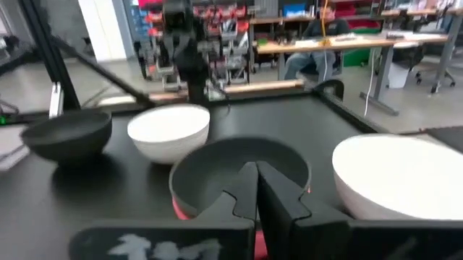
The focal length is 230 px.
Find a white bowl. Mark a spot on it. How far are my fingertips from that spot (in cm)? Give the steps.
Where the fingertips would meet: at (255, 170), depth ≈ 10.9 cm
White bowl: at (168, 131), depth ≈ 47.7 cm
Ahead = object depth − fingertip depth = 47.7 − 10.9 = 36.8 cm
Right of the fingertips ≈ -14.2 cm
Down from the fingertips ≈ -1.8 cm
Distance = √(ahead² + right² + down²) = √(36.8² + (-14.2)² + (-1.8)²) = 39.5 cm
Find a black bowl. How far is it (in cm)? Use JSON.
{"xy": [66, 139], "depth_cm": 38.0}
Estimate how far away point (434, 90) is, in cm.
270.7
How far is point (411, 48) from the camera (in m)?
2.570
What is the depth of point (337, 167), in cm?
26.6
